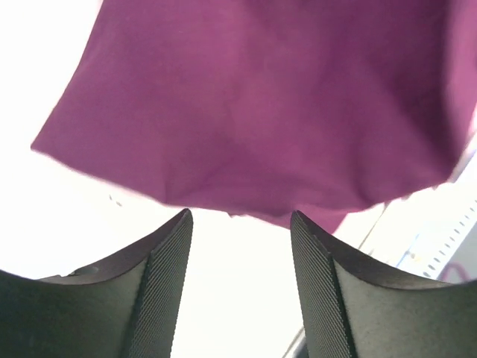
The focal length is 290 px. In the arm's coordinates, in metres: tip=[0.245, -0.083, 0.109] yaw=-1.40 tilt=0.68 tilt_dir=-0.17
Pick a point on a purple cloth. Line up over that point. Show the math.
Purple cloth: pixel (326, 108)
Where the gripper would land: (210, 179)
Error right in the picture ≈ 0.098 m
Error up in the picture ≈ 0.058 m
Picture right, in the arm's axes = (cos(yaw), sin(yaw)) = (cos(-1.40), sin(-1.40)) = (0.170, -0.985)
Picture up, in the arm's axes = (-sin(yaw), cos(yaw)) = (0.985, 0.170)
Move = error right × picture right + error up × picture up = 0.098 × (0.170, -0.985) + 0.058 × (0.985, 0.170) = (0.074, -0.087) m
Target = tip + move = (0.245, -0.083) + (0.074, -0.087) = (0.319, -0.170) m
Length of the move = √(0.074² + (-0.087)²) = 0.114 m
Lined up before moving (within 0.02 m)? 0.114 ≥ 0.02, so no
